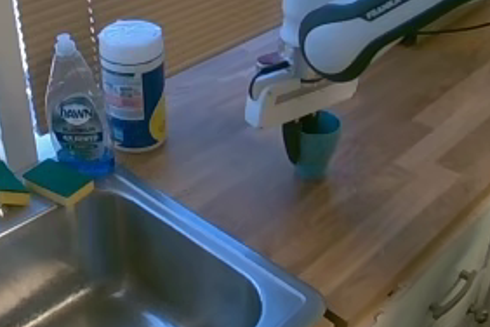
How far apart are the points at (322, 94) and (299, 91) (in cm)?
4.8
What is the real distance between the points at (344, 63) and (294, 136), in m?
0.254
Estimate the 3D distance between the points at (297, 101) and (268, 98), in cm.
6.2
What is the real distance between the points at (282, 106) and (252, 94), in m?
0.054
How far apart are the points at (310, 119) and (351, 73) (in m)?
0.233
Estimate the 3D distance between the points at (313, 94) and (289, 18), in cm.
13.8
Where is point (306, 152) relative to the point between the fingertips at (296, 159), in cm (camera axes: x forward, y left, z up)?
-1.2, -1.5, 1.2
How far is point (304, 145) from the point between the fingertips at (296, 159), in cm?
3.3
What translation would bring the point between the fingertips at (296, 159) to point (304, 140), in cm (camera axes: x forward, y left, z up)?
-2.4, -1.0, 3.2
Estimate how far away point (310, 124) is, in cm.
108.6
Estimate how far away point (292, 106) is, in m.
1.034
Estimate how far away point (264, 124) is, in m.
1.017
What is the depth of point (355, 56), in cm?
83.7
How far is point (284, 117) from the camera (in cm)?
103.3
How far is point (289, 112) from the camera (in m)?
1.035
